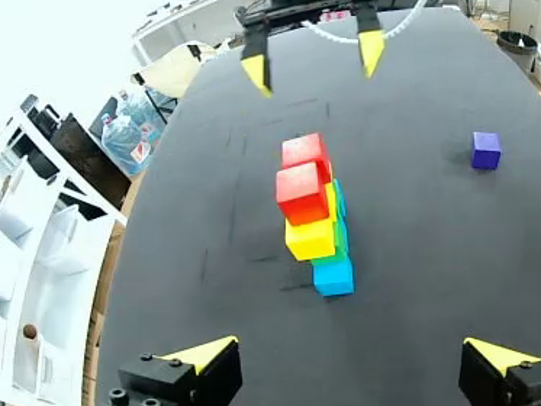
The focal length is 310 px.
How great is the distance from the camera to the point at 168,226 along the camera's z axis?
0.424 metres

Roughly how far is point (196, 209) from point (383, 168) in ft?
0.832

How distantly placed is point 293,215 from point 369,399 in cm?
16.4

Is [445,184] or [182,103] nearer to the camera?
[445,184]

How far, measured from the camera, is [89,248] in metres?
1.514

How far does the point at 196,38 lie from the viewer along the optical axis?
3084mm

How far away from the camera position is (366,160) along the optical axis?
0.354m

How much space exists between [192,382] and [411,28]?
0.709 meters

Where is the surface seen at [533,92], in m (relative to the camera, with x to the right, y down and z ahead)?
(0.386, -0.191, 0.320)

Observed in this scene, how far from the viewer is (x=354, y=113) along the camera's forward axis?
41.5cm

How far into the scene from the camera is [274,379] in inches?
9.74

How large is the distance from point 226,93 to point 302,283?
0.450 meters

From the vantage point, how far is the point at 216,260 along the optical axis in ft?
1.162

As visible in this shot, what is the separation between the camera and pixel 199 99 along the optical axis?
25.14 inches

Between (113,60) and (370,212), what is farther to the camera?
(113,60)

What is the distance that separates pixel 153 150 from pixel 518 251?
2.269m

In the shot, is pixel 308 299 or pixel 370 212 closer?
pixel 308 299

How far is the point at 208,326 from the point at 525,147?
1.419 ft

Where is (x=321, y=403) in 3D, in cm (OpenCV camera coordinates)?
(3.4, 17.1, 21.8)

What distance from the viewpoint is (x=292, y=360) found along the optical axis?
0.252 m

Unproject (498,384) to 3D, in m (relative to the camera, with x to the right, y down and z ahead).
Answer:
(0.058, 0.049, 0.053)

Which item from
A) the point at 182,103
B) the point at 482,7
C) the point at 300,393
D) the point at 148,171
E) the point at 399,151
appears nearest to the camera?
the point at 300,393

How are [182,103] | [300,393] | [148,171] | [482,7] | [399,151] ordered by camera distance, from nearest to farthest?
[300,393]
[399,151]
[148,171]
[182,103]
[482,7]
